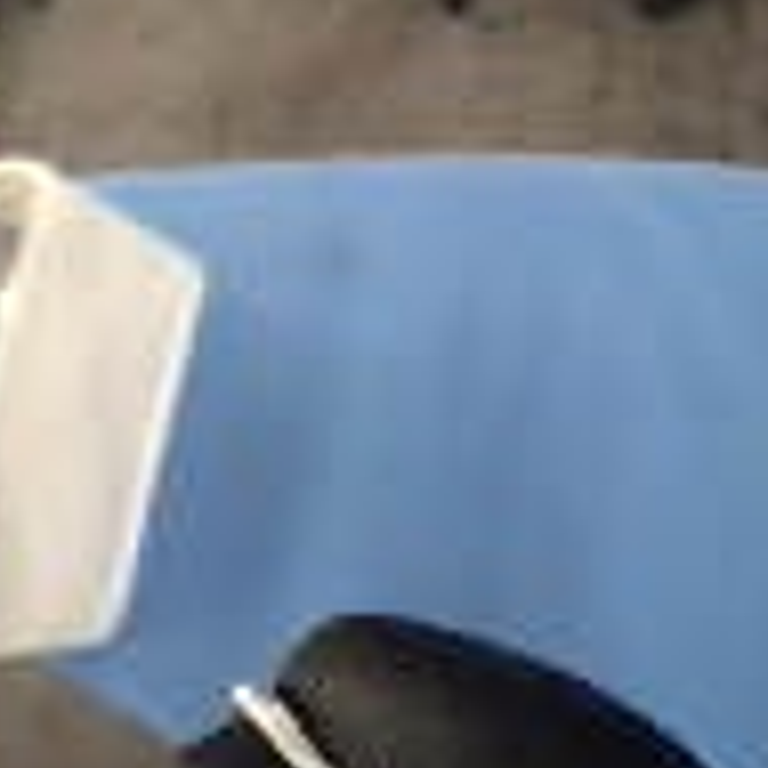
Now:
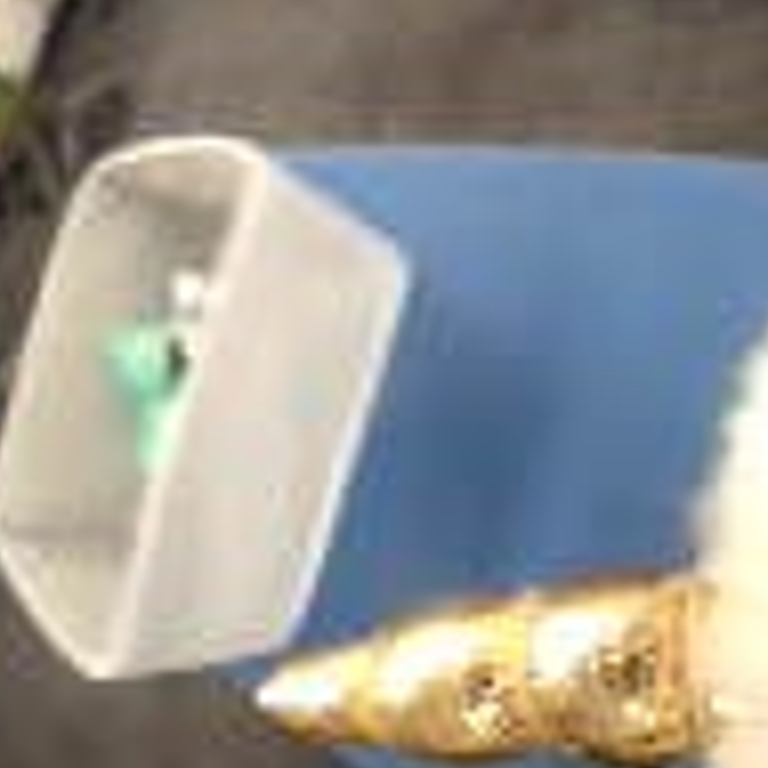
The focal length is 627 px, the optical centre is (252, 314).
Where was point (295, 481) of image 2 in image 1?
[107, 481]
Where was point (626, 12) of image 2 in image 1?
[458, 44]
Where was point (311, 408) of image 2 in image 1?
[118, 410]
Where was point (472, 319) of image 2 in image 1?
[274, 325]
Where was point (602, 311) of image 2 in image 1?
[383, 305]
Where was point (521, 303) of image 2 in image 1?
[311, 303]
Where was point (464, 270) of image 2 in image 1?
[267, 281]
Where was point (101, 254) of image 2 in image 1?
out of view
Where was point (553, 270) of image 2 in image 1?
[339, 272]
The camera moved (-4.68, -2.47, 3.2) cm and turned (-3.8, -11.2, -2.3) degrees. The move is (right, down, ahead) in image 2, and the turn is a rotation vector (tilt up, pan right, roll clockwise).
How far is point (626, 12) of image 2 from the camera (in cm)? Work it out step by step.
In image 1: (458, 44)
Lens distortion: too large to triangulate
Estimated depth ≈ 102.0 cm
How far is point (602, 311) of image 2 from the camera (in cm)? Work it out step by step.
In image 1: (383, 305)
Lens distortion: too large to triangulate
Estimated depth ≈ 34.7 cm
